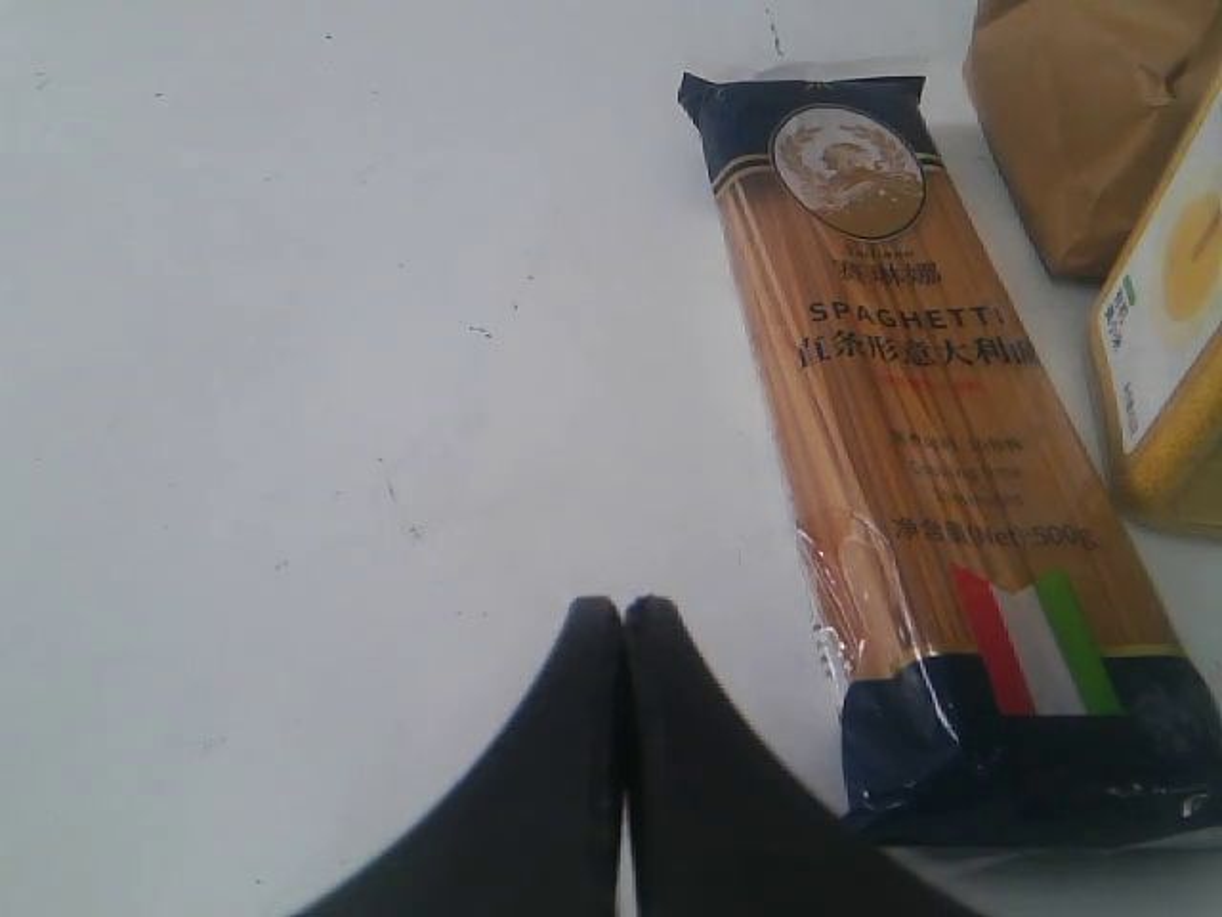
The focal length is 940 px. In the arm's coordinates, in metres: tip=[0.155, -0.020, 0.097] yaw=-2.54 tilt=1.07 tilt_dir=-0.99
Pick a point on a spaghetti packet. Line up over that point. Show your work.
Spaghetti packet: pixel (1028, 707)
Spot straight below the gripper: (595, 903)
Gap right in the picture ≈ 0.070 m
Gap up in the picture ≈ 0.013 m
Picture right, in the arm's axes = (cos(yaw), sin(yaw)) = (cos(-2.54), sin(-2.54)) = (-0.824, -0.566)
Picture up, in the arm's axes = (-sin(yaw), cos(yaw)) = (0.566, -0.824)
Move = gap right · picture right + gap up · picture up = 0.070 · (-0.824, -0.566) + 0.013 · (0.566, -0.824) = (-0.050, -0.050) m
New position = tip + move = (0.155, -0.020) + (-0.050, -0.050) = (0.105, -0.070) m
Length of the move = √((-0.050)² + (-0.050)²) = 0.071 m
Lined up to begin with (within 0.02 m)? 0.071 ≥ 0.02, so no
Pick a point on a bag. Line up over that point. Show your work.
Bag: pixel (1089, 86)
Spot straight below the gripper: (595, 903)
Gap right in the picture ≈ 0.154 m
Gap up in the picture ≈ 0.226 m
Picture right, in the arm's axes = (cos(yaw), sin(yaw)) = (cos(-2.54), sin(-2.54)) = (-0.824, -0.566)
Picture up, in the arm's axes = (-sin(yaw), cos(yaw)) = (0.566, -0.824)
Move = gap right · picture right + gap up · picture up = 0.154 · (-0.824, -0.566) + 0.226 · (0.566, -0.824) = (0.001, -0.273) m
New position = tip + move = (0.155, -0.020) + (0.001, -0.273) = (0.156, -0.293) m
Length of the move = √(0.001² + (-0.273)²) = 0.273 m
Lined up to begin with (within 0.02 m)? 0.273 ≥ 0.02, so no
